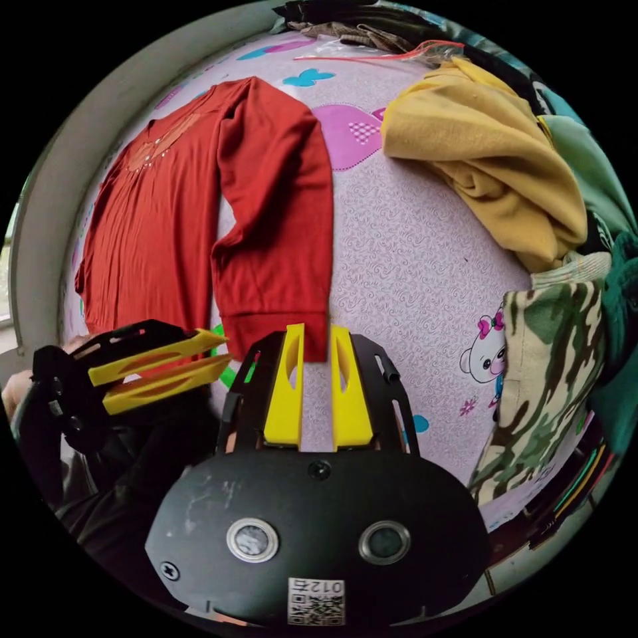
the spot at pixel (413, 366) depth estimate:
16.1 centimetres
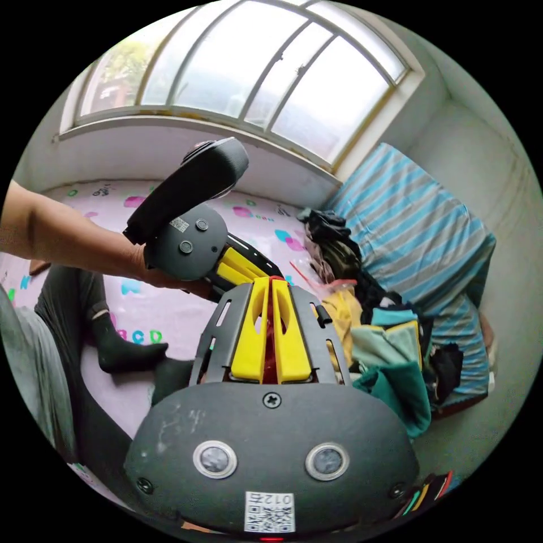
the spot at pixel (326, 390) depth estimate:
4.6 centimetres
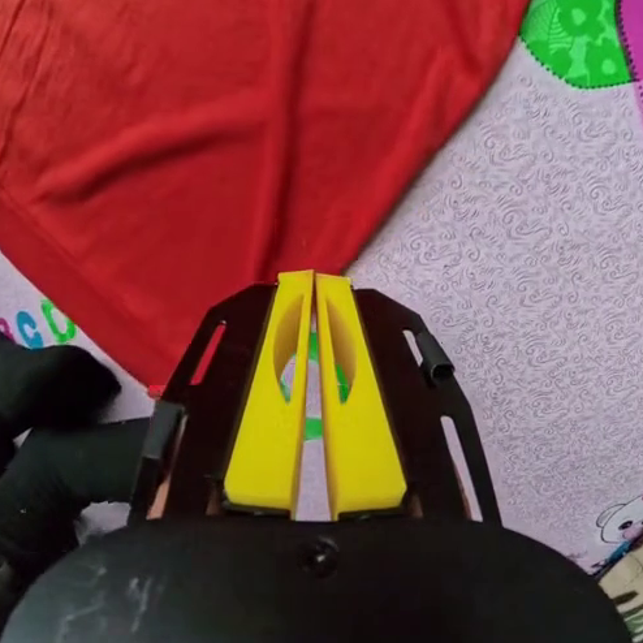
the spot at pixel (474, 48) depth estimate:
12.4 centimetres
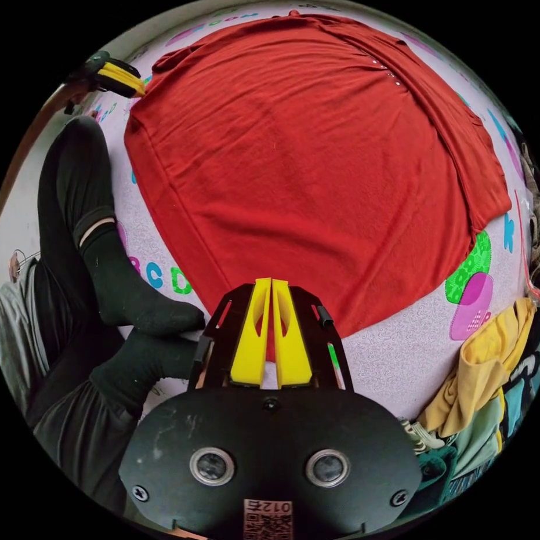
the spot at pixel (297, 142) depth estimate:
13.7 centimetres
